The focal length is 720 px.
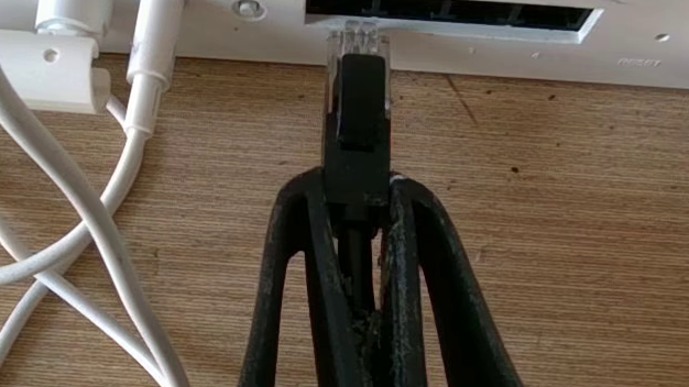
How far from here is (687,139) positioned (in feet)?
0.509

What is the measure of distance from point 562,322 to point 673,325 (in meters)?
0.021

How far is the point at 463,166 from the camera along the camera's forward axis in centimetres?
14.9

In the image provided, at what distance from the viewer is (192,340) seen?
13.2cm

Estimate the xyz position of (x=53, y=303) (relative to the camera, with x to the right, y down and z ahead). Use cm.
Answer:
(-5.7, 2.2, 13.2)

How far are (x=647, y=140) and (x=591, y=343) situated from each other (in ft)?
0.152

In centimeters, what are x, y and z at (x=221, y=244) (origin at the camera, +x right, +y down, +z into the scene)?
(-2.5, 1.0, 13.9)

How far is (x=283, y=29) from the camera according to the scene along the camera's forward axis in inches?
5.47

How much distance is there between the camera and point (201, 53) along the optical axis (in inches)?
5.80

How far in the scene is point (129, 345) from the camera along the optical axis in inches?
5.05

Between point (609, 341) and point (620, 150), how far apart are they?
4.1 centimetres

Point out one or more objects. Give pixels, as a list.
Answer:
- ethernet cable [358, 111]

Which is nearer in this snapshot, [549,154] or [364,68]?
[364,68]

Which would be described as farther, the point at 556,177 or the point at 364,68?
the point at 556,177

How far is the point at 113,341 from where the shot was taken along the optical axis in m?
0.131

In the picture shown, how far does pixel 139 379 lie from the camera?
0.128 m

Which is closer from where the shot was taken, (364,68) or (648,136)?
(364,68)

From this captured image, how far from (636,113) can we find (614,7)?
1.33 inches
